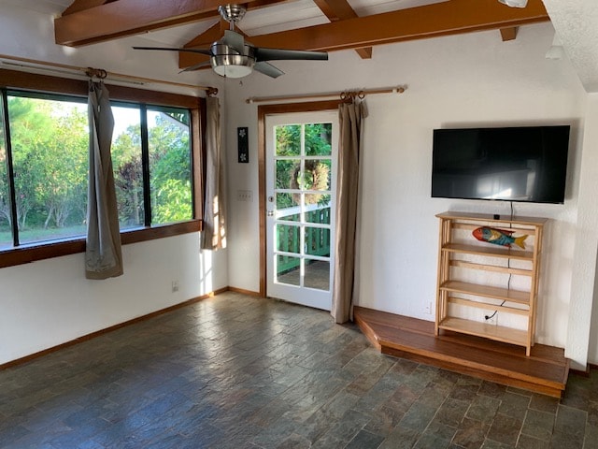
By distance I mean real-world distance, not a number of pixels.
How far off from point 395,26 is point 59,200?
298 centimetres

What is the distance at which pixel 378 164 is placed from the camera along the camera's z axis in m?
4.23

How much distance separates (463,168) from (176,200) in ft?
9.35

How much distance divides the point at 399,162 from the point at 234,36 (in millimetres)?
2220

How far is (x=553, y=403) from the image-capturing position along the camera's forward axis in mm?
2984

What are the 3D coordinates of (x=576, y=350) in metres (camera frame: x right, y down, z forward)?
(2.04, 0.92, 3.34)

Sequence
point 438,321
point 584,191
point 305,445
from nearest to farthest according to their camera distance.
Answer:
point 305,445, point 584,191, point 438,321

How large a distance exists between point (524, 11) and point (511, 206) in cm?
144

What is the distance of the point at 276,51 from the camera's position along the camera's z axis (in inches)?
97.0

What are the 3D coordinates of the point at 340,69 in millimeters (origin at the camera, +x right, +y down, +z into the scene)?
(393, -1462, 4309)

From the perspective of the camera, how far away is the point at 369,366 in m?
3.52

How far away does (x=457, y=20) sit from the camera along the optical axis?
3.00 m

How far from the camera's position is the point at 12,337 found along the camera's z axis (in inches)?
136

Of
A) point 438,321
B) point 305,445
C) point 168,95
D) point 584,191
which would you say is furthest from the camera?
point 168,95

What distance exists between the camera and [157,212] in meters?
4.58

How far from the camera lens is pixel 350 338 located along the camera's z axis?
13.3 ft

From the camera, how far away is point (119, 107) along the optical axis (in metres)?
4.12

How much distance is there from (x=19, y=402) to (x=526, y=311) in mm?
3602

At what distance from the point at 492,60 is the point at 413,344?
2326 millimetres

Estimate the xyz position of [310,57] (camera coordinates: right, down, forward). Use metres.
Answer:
(0.07, -0.97, 2.66)

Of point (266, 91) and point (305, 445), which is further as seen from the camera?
point (266, 91)

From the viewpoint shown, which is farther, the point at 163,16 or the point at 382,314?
the point at 382,314

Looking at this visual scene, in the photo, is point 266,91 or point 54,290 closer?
point 54,290
